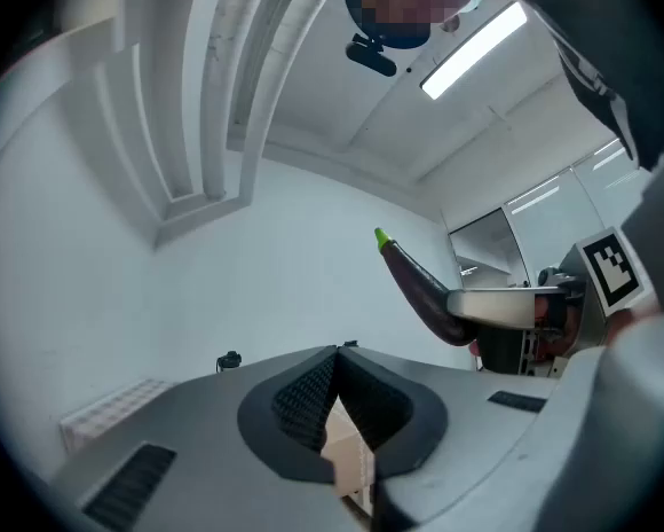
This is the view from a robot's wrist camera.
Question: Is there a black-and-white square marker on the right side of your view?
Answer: Yes, there is.

Question: Taking depth into account, what's the distance between the spot at [303, 251] and the eggplant at [417, 291]? I need it in cm.
Answer: I'd say 111 centimetres.

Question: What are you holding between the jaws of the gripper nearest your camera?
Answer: Nothing is held between those jaws.

Question: Depth reading at the eggplant at [417, 291]? I need it in cm.
Answer: Somewhere near 17 centimetres.

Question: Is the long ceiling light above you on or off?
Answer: It's on.

